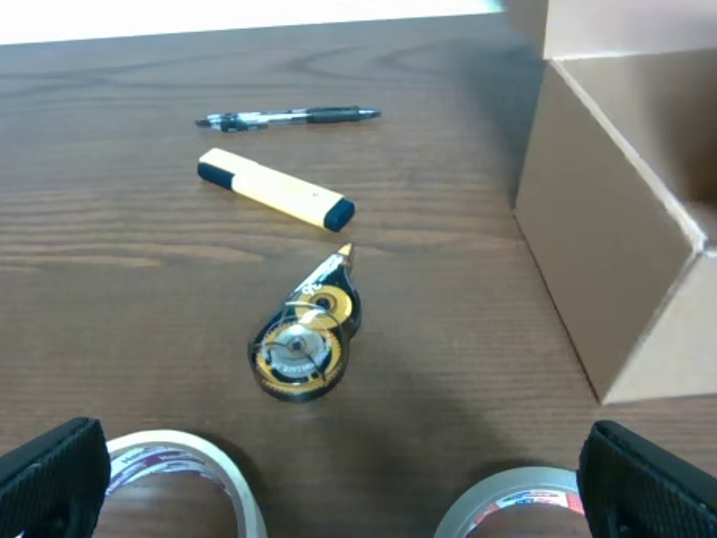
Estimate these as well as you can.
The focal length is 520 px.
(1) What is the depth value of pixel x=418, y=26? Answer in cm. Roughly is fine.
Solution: about 53 centimetres
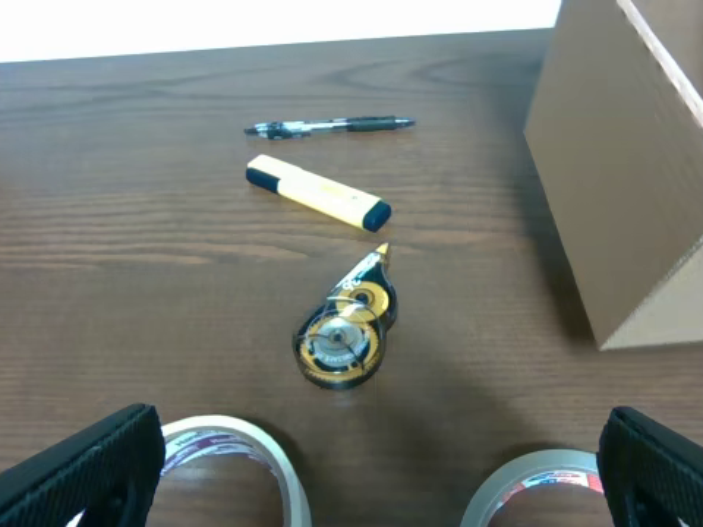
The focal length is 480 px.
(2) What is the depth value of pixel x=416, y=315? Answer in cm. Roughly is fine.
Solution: about 27 centimetres
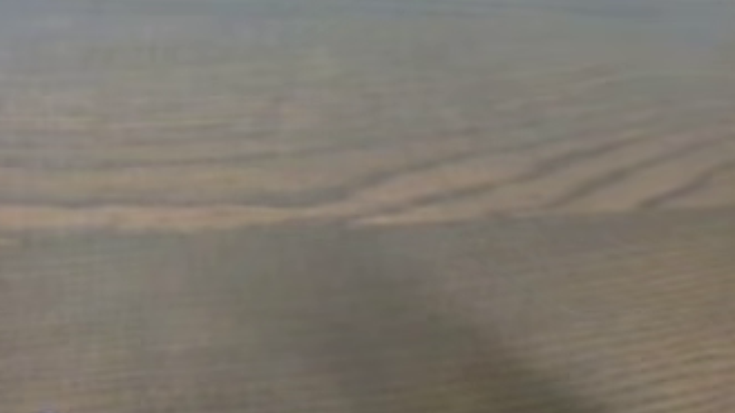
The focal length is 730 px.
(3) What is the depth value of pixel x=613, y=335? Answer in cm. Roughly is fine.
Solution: about 29 centimetres
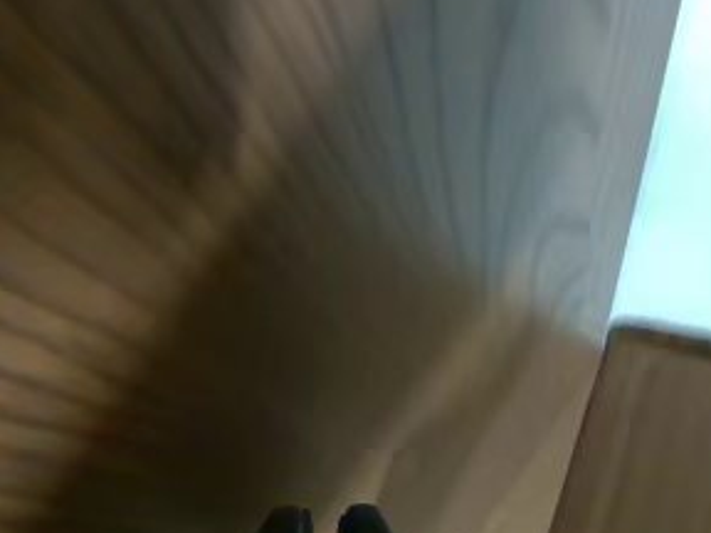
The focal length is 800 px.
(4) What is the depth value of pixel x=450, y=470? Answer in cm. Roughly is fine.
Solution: about 53 centimetres
